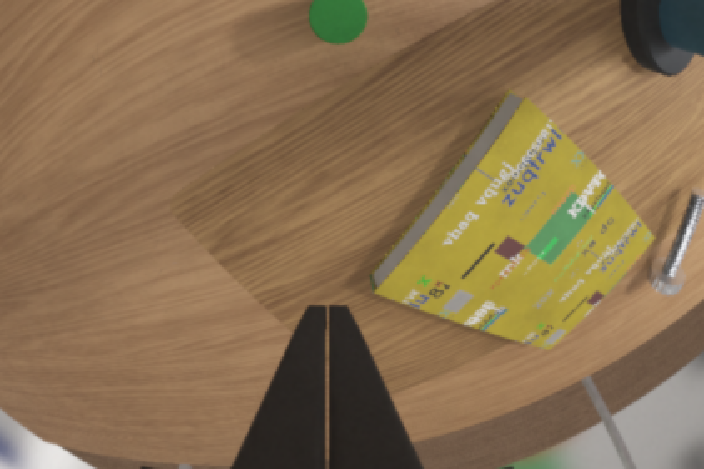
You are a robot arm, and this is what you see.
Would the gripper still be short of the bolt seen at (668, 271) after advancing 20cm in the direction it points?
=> no
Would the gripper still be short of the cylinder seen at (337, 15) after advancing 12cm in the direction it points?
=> no
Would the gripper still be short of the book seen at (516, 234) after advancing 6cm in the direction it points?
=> yes
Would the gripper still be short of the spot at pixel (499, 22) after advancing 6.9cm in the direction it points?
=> yes
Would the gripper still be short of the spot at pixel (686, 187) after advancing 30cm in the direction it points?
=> no
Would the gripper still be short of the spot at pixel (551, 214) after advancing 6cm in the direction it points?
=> yes
